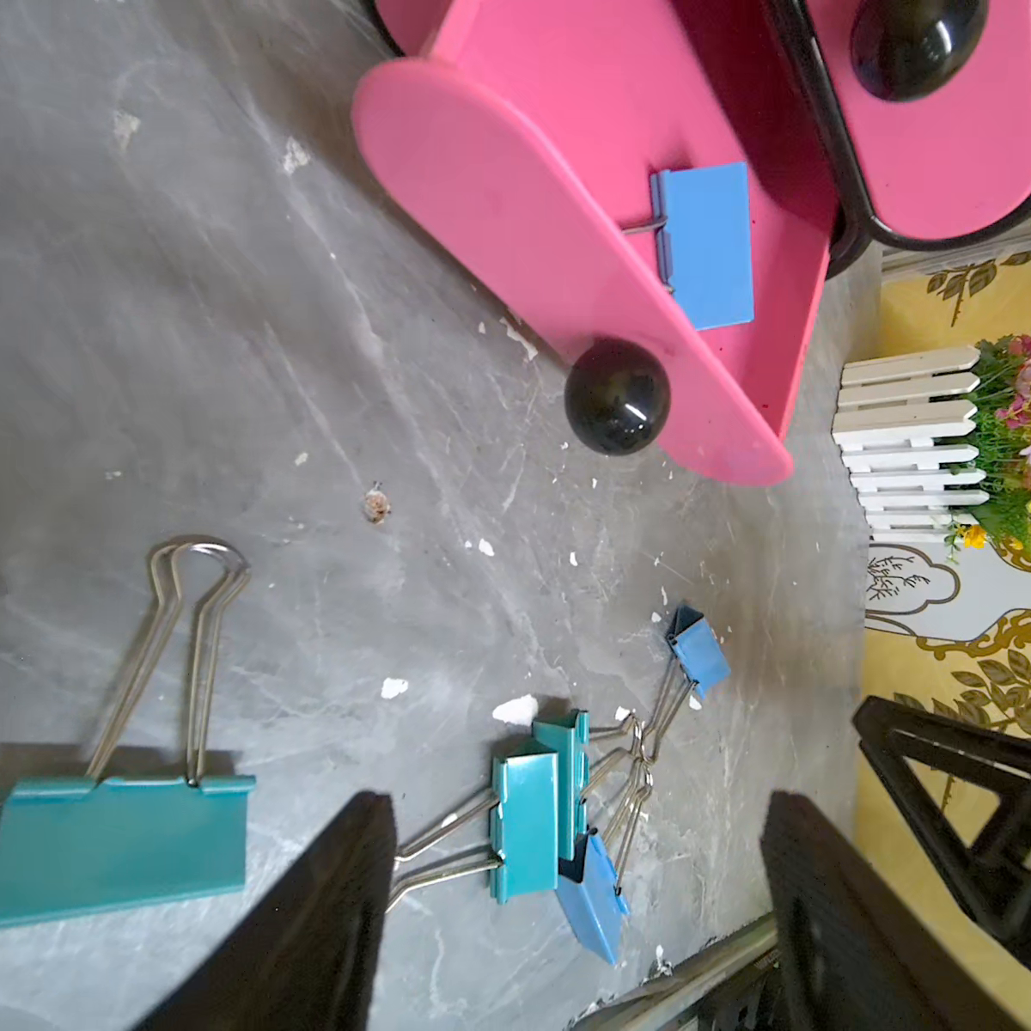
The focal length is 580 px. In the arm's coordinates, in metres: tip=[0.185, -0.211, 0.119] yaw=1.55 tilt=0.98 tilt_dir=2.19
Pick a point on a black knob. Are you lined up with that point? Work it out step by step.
Black knob: pixel (614, 381)
Where the gripper would land if it went straight down: (270, 698)
Error right in the image: about 0.048 m
Error up in the image: about 0.083 m
Image right, in the arm's axes = (cos(yaw), sin(yaw)) = (cos(1.55), sin(1.55)) = (0.021, 1.000)
Image up, in the arm's axes = (-sin(yaw), cos(yaw)) = (-1.000, 0.021)
Move = error right * image right + error up * image up = 0.048 * (0.021, 1.000) + 0.083 * (-1.000, 0.021) = (-0.082, 0.050) m
Goal = tip + move = (0.185, -0.211) + (-0.082, 0.050) = (0.103, -0.161) m
Distance to move = sqrt((-0.082)^2 + 0.050^2) = 0.096 m
Lined up (within 0.02 m)? 0.096 >= 0.02, so no
